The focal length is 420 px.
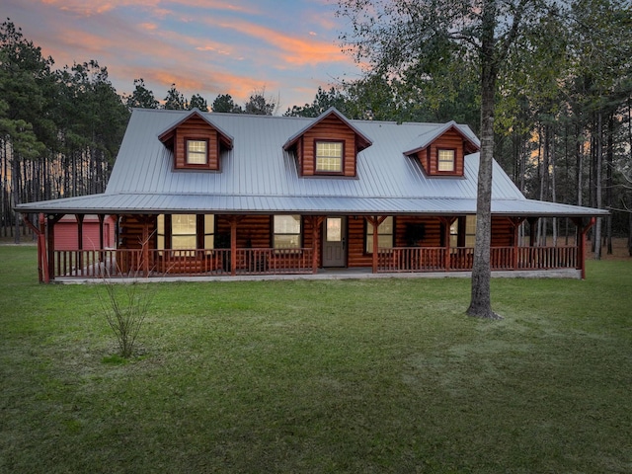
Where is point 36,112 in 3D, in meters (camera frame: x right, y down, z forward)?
(-22.84, -10.19, 34.09)

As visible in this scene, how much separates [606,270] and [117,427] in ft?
69.8

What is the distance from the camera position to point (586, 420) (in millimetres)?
4473

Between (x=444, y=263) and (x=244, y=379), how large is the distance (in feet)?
39.8

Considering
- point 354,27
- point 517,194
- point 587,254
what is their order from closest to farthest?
1. point 354,27
2. point 517,194
3. point 587,254

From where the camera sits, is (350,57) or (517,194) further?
(517,194)

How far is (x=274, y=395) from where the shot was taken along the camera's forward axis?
16.5 ft

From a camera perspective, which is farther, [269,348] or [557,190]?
[557,190]

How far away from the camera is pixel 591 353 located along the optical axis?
6812mm

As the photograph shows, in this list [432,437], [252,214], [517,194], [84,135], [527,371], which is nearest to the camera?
[432,437]

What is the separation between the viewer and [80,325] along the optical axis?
26.8ft

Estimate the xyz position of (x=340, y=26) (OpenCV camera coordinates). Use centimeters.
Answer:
(56, -488, 967)

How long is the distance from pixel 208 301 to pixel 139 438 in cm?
664

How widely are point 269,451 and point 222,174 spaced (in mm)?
13901

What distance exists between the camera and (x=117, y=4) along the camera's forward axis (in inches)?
538

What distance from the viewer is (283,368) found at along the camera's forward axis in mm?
5910

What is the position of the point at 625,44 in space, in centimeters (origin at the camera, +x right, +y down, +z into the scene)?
(637, -395, 860)

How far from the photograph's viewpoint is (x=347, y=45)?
31.6 feet

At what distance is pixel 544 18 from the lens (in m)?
8.39

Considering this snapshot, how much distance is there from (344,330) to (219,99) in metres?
43.6

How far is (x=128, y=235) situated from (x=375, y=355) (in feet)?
38.5

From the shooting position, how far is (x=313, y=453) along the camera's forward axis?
12.4ft

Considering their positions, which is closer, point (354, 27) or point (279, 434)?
point (279, 434)
